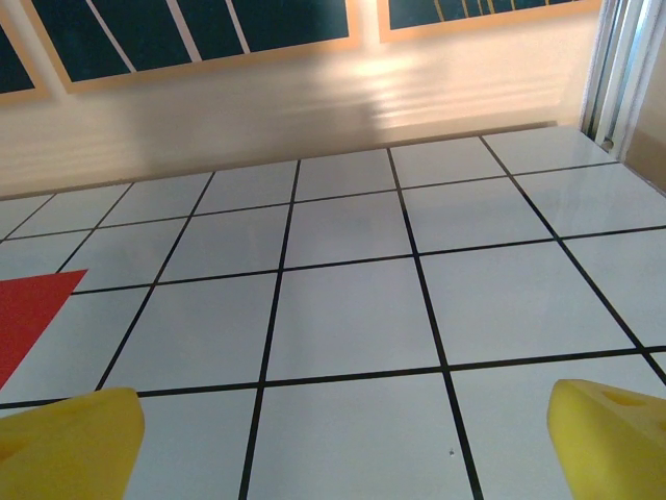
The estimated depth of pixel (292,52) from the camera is 432 mm.
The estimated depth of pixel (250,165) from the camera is 500 mm.
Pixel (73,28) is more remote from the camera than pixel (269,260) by 100 mm.
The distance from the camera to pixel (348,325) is 254 mm.
